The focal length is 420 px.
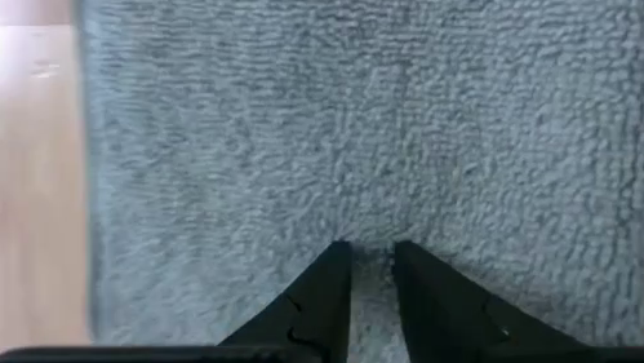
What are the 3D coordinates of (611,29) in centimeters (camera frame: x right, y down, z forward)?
(6.4, -3.4, 8.9)

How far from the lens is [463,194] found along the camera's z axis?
4.00 inches

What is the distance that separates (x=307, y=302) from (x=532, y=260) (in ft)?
0.199

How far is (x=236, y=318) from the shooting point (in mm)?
122

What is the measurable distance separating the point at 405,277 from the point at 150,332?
0.085 meters

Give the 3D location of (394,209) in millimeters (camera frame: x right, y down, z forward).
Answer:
(19, 7, 106)

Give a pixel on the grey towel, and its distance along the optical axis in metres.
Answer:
(377,107), 0.104 metres

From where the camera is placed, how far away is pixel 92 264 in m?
0.132

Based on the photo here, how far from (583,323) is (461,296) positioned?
0.159ft

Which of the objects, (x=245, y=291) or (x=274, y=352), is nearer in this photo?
(x=274, y=352)

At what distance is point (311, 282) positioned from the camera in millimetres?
79

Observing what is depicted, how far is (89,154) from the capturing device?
12.7 cm

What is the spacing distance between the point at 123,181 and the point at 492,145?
4.07 inches

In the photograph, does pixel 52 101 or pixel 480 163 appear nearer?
pixel 480 163

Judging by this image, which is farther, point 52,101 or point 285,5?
point 52,101

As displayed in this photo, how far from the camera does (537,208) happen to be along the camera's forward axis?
0.097 metres

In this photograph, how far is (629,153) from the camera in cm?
9.1

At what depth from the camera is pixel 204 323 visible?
0.409ft
